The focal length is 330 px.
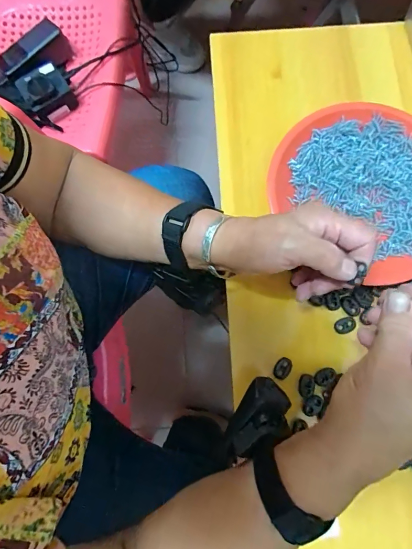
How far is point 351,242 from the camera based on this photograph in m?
0.25

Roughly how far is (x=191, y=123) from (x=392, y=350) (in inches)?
38.25

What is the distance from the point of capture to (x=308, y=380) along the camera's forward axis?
329 millimetres

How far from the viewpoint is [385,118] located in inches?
14.19

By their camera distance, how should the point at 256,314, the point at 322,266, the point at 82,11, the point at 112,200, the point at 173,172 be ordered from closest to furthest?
1. the point at 322,266
2. the point at 112,200
3. the point at 256,314
4. the point at 173,172
5. the point at 82,11

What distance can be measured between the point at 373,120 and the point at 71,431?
16.68 inches

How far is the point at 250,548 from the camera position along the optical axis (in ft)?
0.75

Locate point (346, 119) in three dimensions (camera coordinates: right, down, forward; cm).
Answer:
(15.3, -16.9, 36.4)

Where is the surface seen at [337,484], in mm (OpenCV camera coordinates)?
(79, 127, 202)

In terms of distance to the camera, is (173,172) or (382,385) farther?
(173,172)

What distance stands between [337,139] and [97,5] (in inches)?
23.05

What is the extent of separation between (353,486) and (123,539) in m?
0.20

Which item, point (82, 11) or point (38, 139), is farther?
point (82, 11)

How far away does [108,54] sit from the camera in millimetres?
626

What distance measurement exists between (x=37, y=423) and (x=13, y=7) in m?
0.80

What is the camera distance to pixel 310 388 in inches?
12.88

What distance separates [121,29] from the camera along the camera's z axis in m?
0.65

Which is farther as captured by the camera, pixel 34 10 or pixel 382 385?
pixel 34 10

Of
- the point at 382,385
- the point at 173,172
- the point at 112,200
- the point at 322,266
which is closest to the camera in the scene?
the point at 382,385

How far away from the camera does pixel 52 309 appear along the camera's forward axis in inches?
10.54

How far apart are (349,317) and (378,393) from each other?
14.6 centimetres

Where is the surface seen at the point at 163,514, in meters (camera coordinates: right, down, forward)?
(-0.035, 0.197, 0.275)

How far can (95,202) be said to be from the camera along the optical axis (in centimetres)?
31.9
